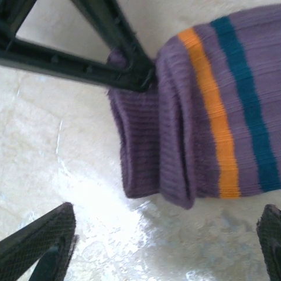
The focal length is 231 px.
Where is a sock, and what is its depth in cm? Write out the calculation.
Position in the image: (261, 99)
Edge pixels: (222, 17), (259, 193)
Apparent size = sqrt((259 - 222)^2 + (193 - 17)^2) = 180 px
Actual size: about 9.5 cm
Distance from the camera = focal length * actual size / apparent size = 231 * 9.5 / 180 = 12.2 cm
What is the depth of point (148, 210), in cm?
13.1
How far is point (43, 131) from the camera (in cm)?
15.5
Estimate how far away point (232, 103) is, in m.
0.119
